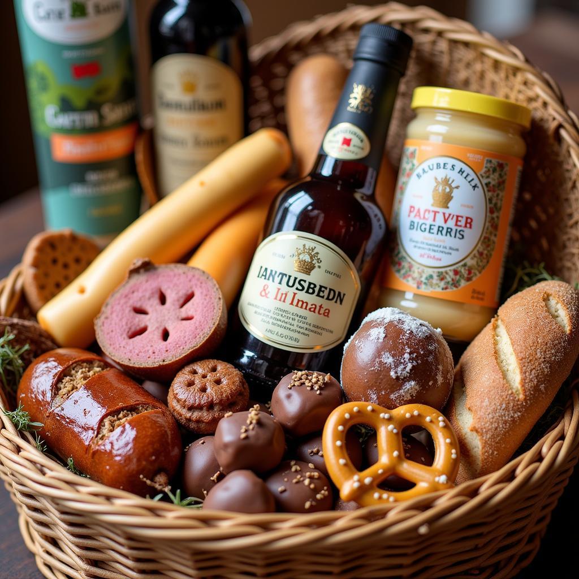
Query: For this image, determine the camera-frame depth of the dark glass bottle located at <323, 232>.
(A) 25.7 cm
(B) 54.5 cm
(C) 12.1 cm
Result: B
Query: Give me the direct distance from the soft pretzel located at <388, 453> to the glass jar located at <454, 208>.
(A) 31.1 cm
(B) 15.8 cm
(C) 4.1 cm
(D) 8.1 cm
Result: B
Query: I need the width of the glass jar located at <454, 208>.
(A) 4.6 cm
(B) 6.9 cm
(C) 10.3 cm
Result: B
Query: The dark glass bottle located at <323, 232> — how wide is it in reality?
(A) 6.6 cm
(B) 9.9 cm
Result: A
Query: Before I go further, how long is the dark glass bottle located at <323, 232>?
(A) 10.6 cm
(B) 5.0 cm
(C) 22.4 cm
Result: C
